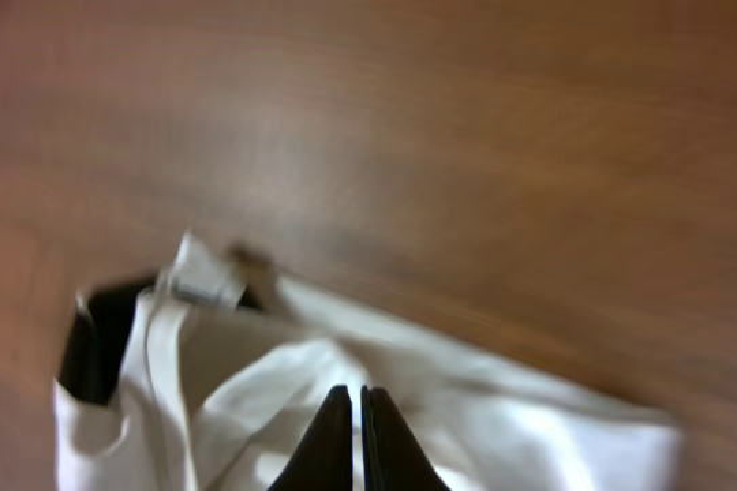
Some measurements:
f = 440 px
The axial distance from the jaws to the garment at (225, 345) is 3.0 in.
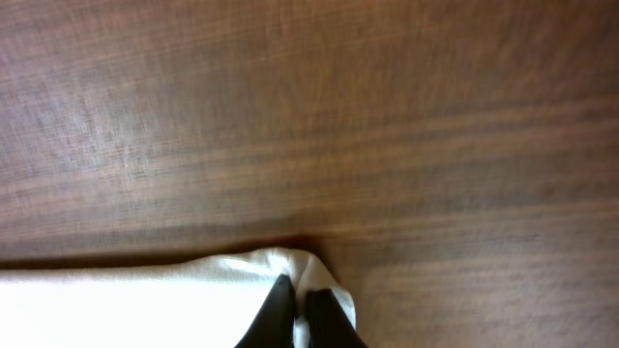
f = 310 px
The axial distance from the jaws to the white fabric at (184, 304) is 0.4 in.
